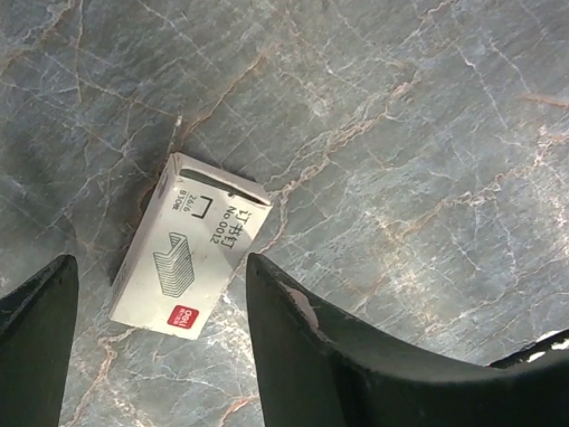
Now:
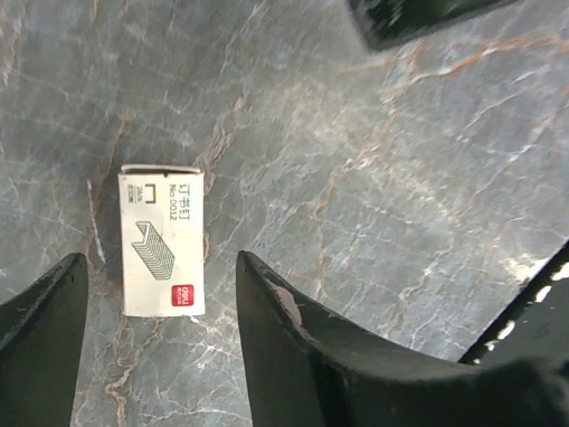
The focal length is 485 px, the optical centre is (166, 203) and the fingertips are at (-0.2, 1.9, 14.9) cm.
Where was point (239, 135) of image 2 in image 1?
[380, 126]
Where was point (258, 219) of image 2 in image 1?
[346, 222]
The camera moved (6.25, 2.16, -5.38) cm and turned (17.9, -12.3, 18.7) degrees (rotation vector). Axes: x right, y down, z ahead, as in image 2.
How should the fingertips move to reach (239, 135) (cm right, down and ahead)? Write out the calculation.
Same point in image 1: (380, 126)
Lens distortion: small
Without the rotation = (380, 126) rotated by (-17.9, 12.3, -18.7) degrees = (495, 187)
Shift in x = 495 - 239 = 256 px
Pixels from centre = 495 - 166 = 329 px
Depth = (focal length * move right - pixels from centre * move ahead) / shift = (485 * 6.25 - 329 * (-5.38)) / 256 = (3031.25 - (-1770.02)) / 256 = 4801.27 / 256 = 18.8 cm
Right of the camera = (x - centre x) * depth / focal length = (239 - 166) * 18.8 / 485 = 2.8 cm
Down from the camera = (y - centre y) * depth / focal length = (135 - 203) * 18.8 / 485 = -2.6 cm
Offset = (right, down, depth) - fingertips = (2.8, -2.6, 18.8) - (-0.2, 1.9, 14.9) = (3.0, -4.5, 3.9) cm
Is that point where the fingertips would close? no
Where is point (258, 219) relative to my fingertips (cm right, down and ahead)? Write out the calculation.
Same point in image 1: (346, 222)
Lens distortion: small
Without the rotation = (346, 222) rotated by (-17.9, 12.3, -18.7) degrees = (511, 300)
Shift in x = 511 - 258 = 253 px
Pixels from centre = 511 - 166 = 345 px
Depth = (focal length * move right - pixels from centre * move ahead) / shift = (485 * 6.25 - 345 * (-5.38)) / 253 = (3031.25 - (-1856.1)) / 253 = 4887.35 / 253 = 19.3 cm
Right of the camera = (x - centre x) * depth / focal length = (258 - 166) * 19.3 / 485 = 3.7 cm
Down from the camera = (y - centre y) * depth / focal length = (219 - 203) * 19.3 / 485 = 0.6 cm
Offset = (right, down, depth) - fingertips = (3.7, 0.6, 19.3) - (-0.2, 1.9, 14.9) = (3.9, -1.3, 4.4) cm
Is that point where the fingertips would close? no
